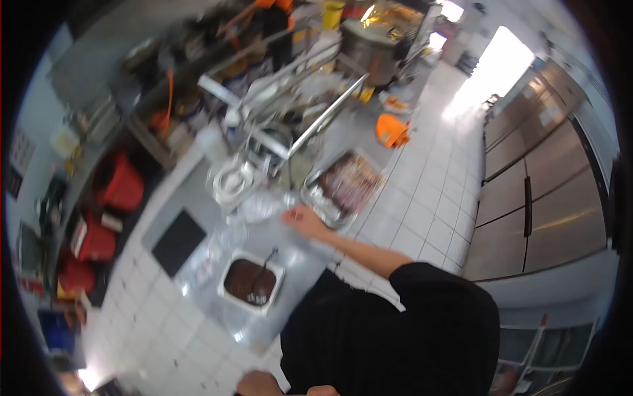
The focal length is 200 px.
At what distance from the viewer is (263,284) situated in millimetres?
609

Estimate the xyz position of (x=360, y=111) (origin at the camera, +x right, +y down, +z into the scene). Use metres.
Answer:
(0.243, -0.490, 0.991)

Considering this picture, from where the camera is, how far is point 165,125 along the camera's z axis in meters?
1.282

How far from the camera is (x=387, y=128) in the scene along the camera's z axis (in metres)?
0.887

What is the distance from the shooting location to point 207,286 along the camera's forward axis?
0.598m

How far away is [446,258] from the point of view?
5.244 ft

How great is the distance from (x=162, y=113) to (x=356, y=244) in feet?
5.669

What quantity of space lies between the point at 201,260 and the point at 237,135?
526 mm

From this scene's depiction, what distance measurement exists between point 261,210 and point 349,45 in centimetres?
98.1

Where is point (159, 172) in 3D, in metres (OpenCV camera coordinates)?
(-1.497, -0.295, 1.493)

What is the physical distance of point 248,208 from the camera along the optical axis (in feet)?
2.282

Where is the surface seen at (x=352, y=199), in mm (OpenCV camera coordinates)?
(133, -14, 722)

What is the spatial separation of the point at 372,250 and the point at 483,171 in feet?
8.497

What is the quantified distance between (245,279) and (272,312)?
0.145 m

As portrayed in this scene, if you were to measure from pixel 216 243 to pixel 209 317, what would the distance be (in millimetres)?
313

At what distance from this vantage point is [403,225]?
169.3cm

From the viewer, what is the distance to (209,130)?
734mm

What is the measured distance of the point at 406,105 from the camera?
3.386ft
